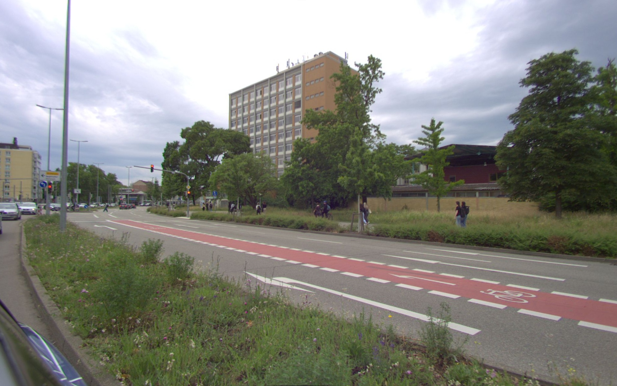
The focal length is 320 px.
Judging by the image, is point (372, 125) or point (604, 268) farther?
point (372, 125)

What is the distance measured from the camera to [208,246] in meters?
11.9

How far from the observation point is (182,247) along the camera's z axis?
1148 centimetres

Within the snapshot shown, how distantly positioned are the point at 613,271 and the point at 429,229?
6.77 metres

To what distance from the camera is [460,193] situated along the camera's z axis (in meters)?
38.9

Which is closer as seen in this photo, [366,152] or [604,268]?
[604,268]

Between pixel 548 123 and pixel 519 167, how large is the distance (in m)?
3.12

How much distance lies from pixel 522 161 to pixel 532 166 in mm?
1111

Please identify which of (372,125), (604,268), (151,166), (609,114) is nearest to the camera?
(604,268)

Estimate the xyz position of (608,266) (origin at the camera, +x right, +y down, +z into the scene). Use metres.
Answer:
(8.60, 2.04, 9.06)

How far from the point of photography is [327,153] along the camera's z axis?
1137 inches

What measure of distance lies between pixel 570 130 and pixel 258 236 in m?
18.8

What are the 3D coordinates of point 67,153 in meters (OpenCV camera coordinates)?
(-9.74, -1.54, 13.23)

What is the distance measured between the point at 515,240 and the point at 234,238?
464 inches

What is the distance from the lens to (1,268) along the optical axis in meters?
7.18

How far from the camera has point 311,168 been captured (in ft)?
110

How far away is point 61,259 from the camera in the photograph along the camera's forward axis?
7.12 m

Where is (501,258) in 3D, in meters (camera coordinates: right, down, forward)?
(6.33, 2.06, 10.24)

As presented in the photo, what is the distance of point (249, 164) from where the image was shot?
41417mm

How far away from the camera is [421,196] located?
1457 inches

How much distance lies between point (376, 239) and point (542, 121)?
45.4 ft

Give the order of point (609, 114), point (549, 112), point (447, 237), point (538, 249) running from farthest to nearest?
point (609, 114), point (549, 112), point (447, 237), point (538, 249)
